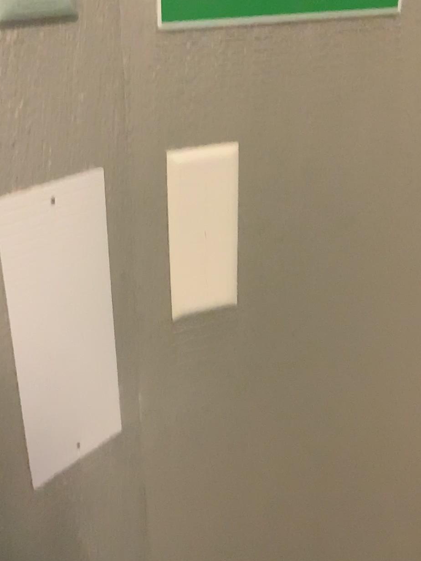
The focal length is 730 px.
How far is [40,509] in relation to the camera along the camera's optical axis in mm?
829

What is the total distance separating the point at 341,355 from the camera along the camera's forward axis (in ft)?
3.40

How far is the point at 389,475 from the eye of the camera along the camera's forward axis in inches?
47.2

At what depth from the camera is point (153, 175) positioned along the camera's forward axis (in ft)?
2.58

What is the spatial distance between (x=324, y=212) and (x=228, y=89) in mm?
218

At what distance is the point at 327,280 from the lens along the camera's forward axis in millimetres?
965

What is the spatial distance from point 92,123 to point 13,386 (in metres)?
0.27

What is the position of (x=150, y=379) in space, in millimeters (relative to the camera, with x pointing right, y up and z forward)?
(-74, -122, 898)

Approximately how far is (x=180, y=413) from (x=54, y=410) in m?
0.20

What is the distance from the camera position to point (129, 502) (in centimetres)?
97

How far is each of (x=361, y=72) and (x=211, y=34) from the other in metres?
0.21

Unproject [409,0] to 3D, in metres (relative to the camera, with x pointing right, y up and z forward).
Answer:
(0.23, 0.33, 0.85)

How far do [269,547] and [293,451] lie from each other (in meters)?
0.19

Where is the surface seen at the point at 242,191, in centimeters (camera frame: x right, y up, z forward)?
(4, 10, 85)

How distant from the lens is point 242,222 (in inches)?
34.0

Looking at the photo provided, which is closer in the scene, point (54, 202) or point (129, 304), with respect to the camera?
point (54, 202)

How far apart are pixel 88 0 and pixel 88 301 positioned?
1.00 ft

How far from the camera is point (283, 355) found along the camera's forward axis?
0.98 m

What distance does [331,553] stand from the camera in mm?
1231
